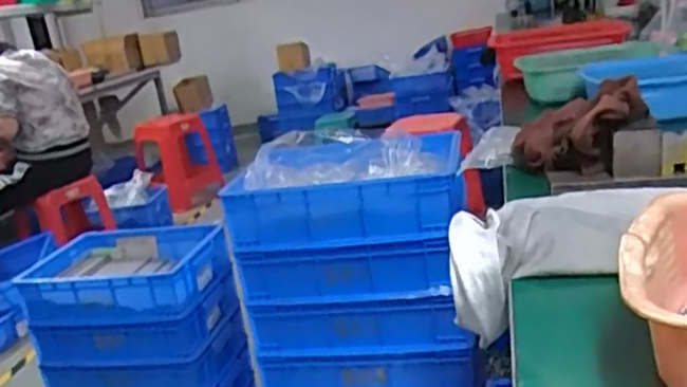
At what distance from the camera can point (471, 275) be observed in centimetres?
62.9

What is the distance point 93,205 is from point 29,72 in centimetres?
54.9

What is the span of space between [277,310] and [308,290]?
0.222 ft

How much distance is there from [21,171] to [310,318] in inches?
72.03

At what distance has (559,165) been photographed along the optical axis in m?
0.880

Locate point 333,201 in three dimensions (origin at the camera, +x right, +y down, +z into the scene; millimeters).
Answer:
(-17, 13, 1135)

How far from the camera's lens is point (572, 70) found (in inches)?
48.29

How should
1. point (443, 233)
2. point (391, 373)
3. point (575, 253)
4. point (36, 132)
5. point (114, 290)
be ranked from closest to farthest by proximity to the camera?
point (575, 253) → point (443, 233) → point (391, 373) → point (114, 290) → point (36, 132)

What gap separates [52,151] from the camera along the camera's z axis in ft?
8.282

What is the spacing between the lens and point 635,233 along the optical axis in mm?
486

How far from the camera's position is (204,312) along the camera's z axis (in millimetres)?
1531

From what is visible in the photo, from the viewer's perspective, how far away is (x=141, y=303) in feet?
4.698

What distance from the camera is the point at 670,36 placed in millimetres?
1526

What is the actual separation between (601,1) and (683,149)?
206.0cm

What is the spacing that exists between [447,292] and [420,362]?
0.160m

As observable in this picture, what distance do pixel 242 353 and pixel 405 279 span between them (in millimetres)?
685

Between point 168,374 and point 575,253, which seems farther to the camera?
point 168,374

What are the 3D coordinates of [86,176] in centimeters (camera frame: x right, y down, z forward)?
(-98.0, -6.6, 262.1)

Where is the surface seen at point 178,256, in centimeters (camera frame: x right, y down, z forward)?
(-40.2, 15.3, 167.3)

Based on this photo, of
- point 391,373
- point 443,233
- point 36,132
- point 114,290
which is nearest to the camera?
point 443,233

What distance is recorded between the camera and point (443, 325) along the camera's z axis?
1155 millimetres

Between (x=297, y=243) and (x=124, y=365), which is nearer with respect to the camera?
(x=297, y=243)

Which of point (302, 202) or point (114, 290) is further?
point (114, 290)
